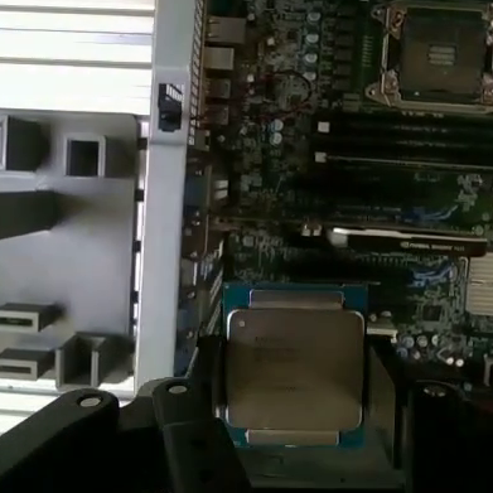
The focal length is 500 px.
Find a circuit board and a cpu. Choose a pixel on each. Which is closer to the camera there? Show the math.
Circuit board: at (280, 120), depth: about 34.7 cm
Cpu: at (293, 370), depth: about 15.6 cm
Comparison: 15.6 < 34.7
Closer to the camera: cpu
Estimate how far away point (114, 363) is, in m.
0.372
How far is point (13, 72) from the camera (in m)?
0.382
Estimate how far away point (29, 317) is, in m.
0.361
